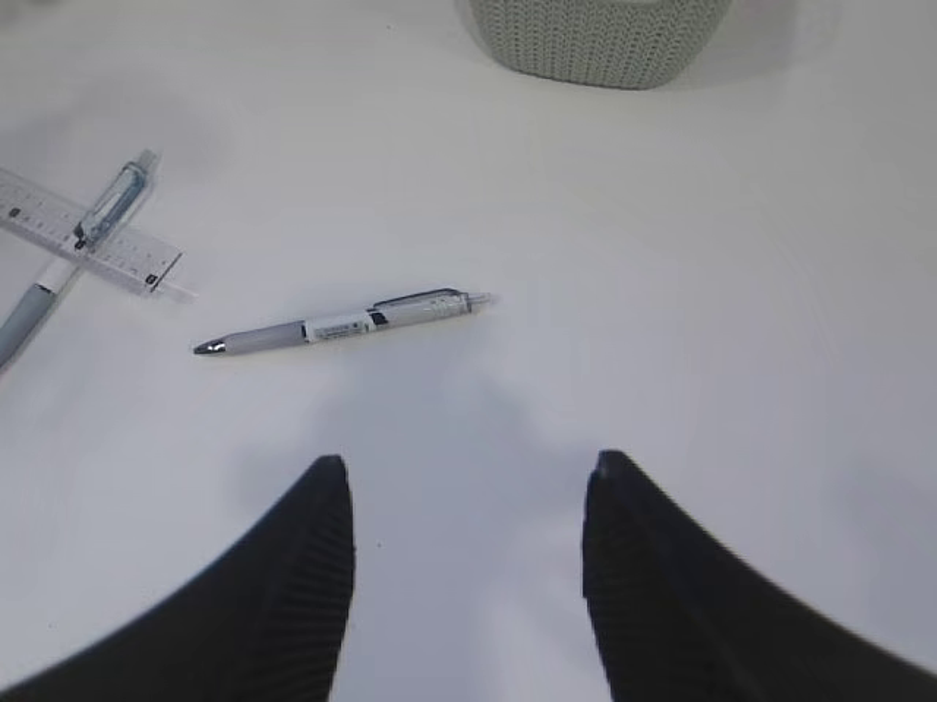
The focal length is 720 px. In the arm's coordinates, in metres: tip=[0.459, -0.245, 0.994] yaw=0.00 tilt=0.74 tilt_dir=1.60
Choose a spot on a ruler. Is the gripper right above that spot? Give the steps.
Ruler: pixel (132, 259)
Spot straight below the gripper: (471, 524)
Gap right in the image ≈ -0.177 m
Gap up in the image ≈ 0.140 m
Image right, in the arm's axes = (cos(yaw), sin(yaw)) = (cos(0.00), sin(0.00)) = (1.000, 0.000)
Image up, in the arm's axes = (-sin(yaw), cos(yaw)) = (0.000, 1.000)
Move = gap right × image right + gap up × image up = -0.177 × (1.000, 0.000) + 0.140 × (0.000, 1.000) = (-0.177, 0.140) m
Goal = tip + move = (0.459, -0.245) + (-0.177, 0.140) = (0.282, -0.105) m
Distance to move = √((-0.177)² + 0.140²) = 0.226 m
Lined up (within 0.02 m)? 0.226 ≥ 0.02, so no
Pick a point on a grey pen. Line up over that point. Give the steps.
Grey pen: pixel (444, 303)
Spot straight below the gripper: (471, 524)
Gap right in the image ≈ -0.012 m
Gap up in the image ≈ 0.108 m
Image right, in the arm's axes = (cos(yaw), sin(yaw)) = (cos(0.00), sin(0.00)) = (1.000, 0.000)
Image up, in the arm's axes = (-sin(yaw), cos(yaw)) = (0.000, 1.000)
Move = gap right × image right + gap up × image up = -0.012 × (1.000, 0.000) + 0.108 × (0.000, 1.000) = (-0.012, 0.108) m
Goal = tip + move = (0.459, -0.245) + (-0.012, 0.108) = (0.447, -0.137) m
Distance to move = √((-0.012)² + 0.108²) = 0.109 m
Already lined up (within 0.02 m)? 0.109 ≥ 0.02, so no
